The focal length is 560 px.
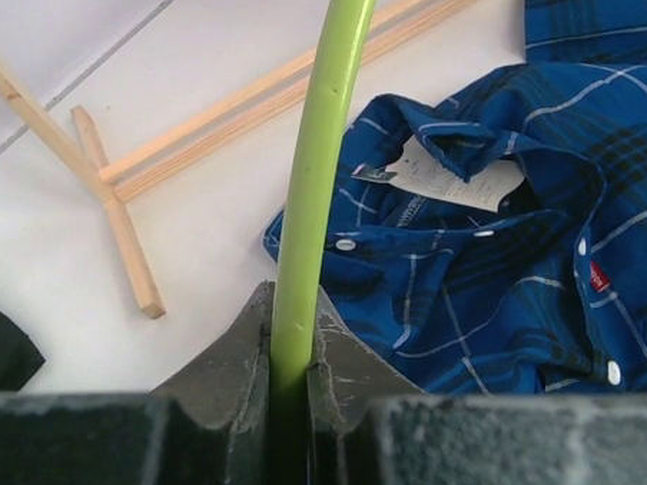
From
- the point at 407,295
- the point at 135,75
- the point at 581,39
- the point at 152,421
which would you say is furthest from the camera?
the point at 135,75

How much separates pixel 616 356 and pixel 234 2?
55.3 cm

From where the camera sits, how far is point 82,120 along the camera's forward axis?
587 millimetres

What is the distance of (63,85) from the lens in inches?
25.38

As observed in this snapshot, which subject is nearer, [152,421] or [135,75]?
[152,421]

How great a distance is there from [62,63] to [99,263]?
0.966 ft

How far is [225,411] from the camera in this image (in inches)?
2.75

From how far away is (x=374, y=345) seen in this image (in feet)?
0.997

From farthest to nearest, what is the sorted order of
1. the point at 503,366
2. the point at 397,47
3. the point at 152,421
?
the point at 397,47, the point at 503,366, the point at 152,421

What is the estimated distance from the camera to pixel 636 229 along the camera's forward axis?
1.070ft

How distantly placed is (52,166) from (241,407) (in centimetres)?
58.2

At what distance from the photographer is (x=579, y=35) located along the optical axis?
1.552 feet

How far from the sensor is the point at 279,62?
575 mm

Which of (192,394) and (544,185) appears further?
(544,185)

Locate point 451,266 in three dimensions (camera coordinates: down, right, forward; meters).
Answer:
(0.016, 0.085, 0.376)

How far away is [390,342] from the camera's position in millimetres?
307

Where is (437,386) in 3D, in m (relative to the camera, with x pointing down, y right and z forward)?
(0.070, 0.055, 0.275)

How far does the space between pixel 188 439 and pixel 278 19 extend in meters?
0.628

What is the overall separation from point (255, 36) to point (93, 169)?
0.789 feet

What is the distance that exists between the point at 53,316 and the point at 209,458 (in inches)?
19.17

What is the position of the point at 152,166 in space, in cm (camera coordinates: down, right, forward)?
(-7.5, -16.9, 54.1)

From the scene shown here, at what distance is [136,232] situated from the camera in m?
0.506

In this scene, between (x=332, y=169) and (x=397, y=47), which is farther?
(x=397, y=47)
